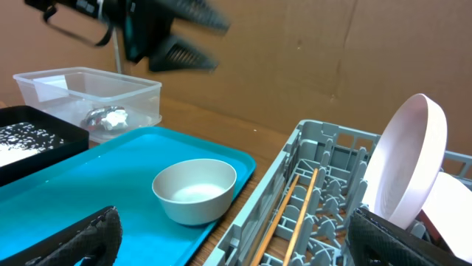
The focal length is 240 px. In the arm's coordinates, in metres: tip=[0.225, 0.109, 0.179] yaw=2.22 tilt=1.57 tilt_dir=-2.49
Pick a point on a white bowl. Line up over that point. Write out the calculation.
White bowl: at (194, 184)
Going straight down, the gripper lands: below the image
Gap right in the image ≈ -0.052 m
Gap up in the image ≈ 0.258 m
Image right, in the arm's axes = (cos(yaw), sin(yaw)) = (cos(2.22), sin(2.22)) = (-0.605, 0.797)
Image up, in the arm's axes = (-sin(yaw), cos(yaw)) = (-0.797, -0.605)
Move = gap right × image right + gap up × image up = -0.052 × (-0.605, 0.797) + 0.258 × (-0.797, -0.605) = (-0.174, -0.198) m
Target = tip + move = (0.225, 0.109) + (-0.174, -0.198) = (0.051, -0.089) m
Length of the move = √((-0.174)² + (-0.198)²) = 0.264 m
Already lined up (within 0.02 m)? 0.264 ≥ 0.02, so no
